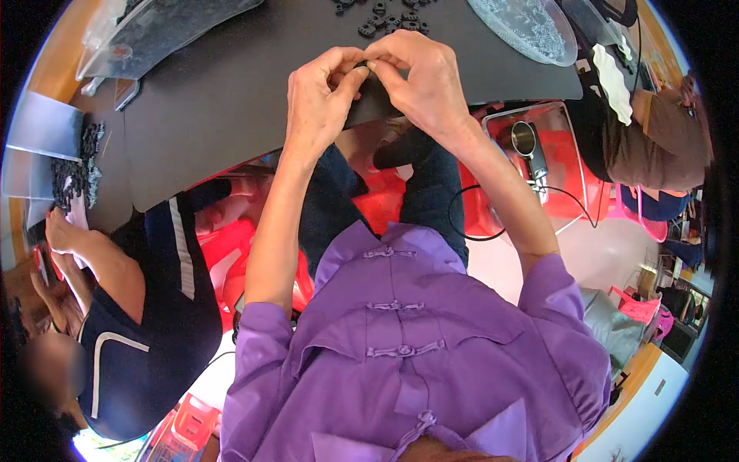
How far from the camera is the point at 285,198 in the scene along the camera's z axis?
219mm

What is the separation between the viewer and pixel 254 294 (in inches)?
10.20

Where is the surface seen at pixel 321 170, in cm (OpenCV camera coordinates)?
(-8.5, -10.9, 51.1)

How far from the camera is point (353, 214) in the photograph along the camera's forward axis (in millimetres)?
498

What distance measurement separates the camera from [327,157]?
52.6 centimetres

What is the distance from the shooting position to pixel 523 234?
23.5cm

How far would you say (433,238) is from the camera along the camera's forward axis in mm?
434

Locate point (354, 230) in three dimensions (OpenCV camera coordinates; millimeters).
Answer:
(-9, 20, 439)

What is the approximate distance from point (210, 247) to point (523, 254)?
0.957 m

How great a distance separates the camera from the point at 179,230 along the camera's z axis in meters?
0.491

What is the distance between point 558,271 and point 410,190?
37.6 cm

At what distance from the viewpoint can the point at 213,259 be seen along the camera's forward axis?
0.712 meters

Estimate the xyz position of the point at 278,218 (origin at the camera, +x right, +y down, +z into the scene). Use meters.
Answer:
(-0.082, -0.001, 0.229)

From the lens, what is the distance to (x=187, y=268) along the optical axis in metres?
0.474
